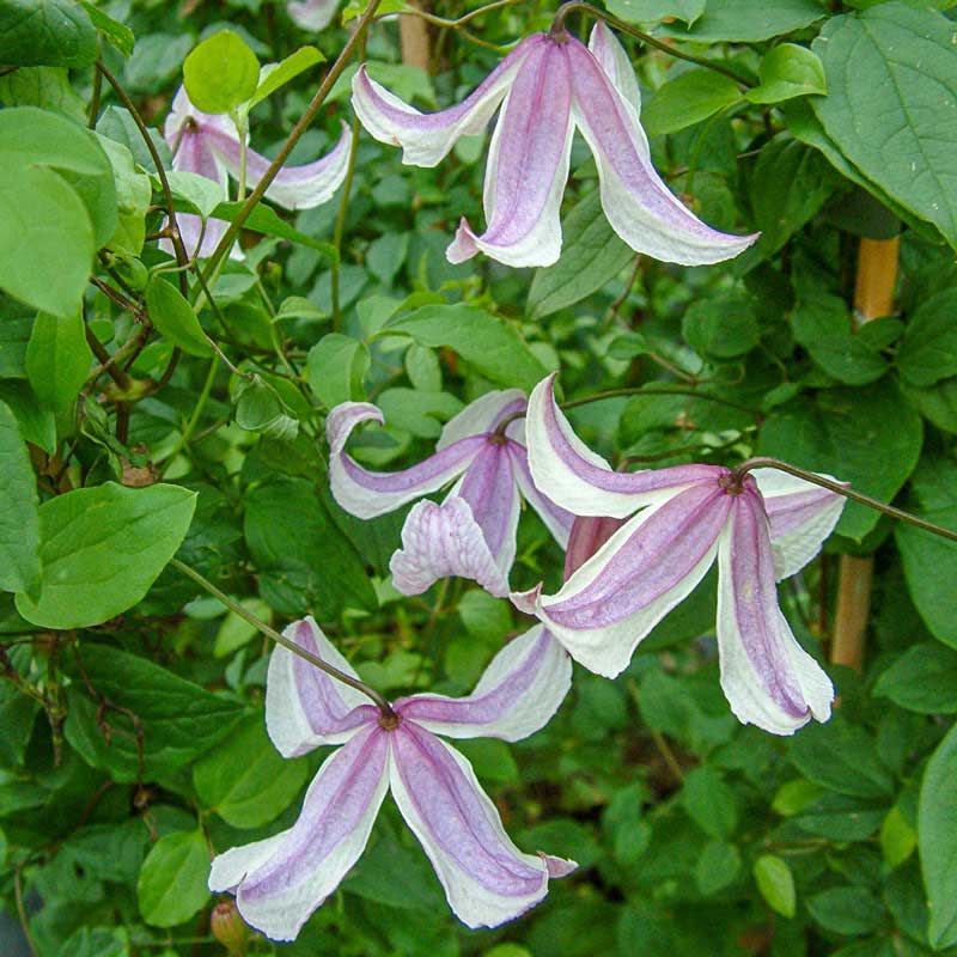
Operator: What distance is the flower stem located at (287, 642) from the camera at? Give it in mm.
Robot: I'd say 463 millimetres.
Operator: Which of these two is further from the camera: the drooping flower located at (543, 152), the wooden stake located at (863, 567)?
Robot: My answer is the wooden stake.
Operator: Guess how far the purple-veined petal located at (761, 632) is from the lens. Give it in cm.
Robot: The depth is 43.7 centimetres.
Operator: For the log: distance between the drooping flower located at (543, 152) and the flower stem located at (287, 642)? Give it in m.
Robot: Approximately 0.142 metres.
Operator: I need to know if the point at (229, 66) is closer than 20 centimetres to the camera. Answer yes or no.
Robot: No
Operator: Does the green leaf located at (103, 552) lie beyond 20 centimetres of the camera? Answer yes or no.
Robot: Yes
